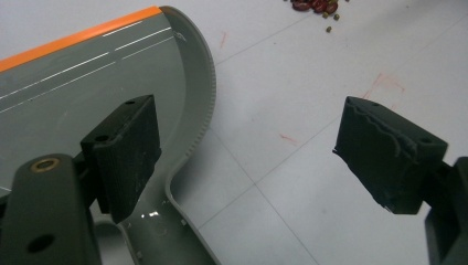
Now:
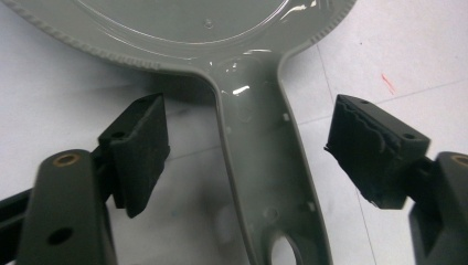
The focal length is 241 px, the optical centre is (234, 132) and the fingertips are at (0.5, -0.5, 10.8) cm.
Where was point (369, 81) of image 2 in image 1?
[272, 145]
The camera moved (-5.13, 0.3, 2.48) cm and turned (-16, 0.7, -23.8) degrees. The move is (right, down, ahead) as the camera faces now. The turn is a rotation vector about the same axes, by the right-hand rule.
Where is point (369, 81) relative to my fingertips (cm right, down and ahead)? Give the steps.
Same point in image 1: (272, 145)
Lens distortion: small
Without the rotation = (272, 145) rotated by (16, -0.7, 23.8) degrees = (275, 93)
Shift in x = 275 - 369 = -94 px
Pixels from centre = 275 - 234 = 41 px
Depth = (focal length * move right - pixels from centre * move ahead) / shift = (241 * (-5.13) - 41 * 2.48) / (-94) = (-1236.33 - 101.68) / (-94) = -1338.01 / (-94) = 14.2 cm
Right of the camera = (x - centre x) * depth / focal length = (369 - 234) * 14.2 / 241 = 8.0 cm
Down from the camera = (y - centre y) * depth / focal length = (81 - 132) * 14.2 / 241 = -3.0 cm
Offset = (right, down, depth) - fingertips = (8.0, -3.0, 14.2) - (0.5, -0.5, 10.8) = (7.5, -2.5, 3.4) cm
If I closed now, would that point be between the fingertips? no
